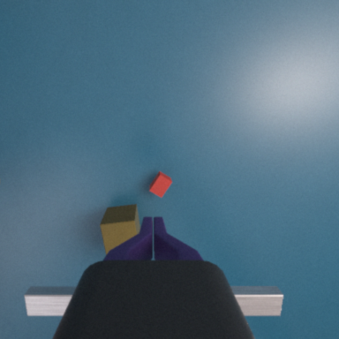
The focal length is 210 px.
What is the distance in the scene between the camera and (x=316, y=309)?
1.250 feet

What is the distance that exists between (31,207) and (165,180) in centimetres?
19.6

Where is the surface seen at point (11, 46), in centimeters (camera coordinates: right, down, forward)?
(-18.5, -14.4, 23.1)

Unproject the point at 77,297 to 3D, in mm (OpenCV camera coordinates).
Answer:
(-31, 44, 69)

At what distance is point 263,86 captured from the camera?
0.275 meters

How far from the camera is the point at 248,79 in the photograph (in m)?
0.270

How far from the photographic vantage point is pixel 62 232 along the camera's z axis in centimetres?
29.8

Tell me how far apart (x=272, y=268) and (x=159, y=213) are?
20.5cm

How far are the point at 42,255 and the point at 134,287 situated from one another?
308mm

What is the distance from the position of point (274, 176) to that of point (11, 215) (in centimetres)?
37.8

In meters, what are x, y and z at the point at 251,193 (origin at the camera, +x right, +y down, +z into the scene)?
(0.115, 0.035, 0.312)

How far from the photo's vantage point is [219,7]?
0.246 metres

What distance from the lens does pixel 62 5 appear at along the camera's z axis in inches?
8.95

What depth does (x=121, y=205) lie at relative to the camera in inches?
11.66

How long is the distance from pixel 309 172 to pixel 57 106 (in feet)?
1.151

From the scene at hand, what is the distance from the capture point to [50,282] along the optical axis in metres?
0.318

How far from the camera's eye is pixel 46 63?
240mm
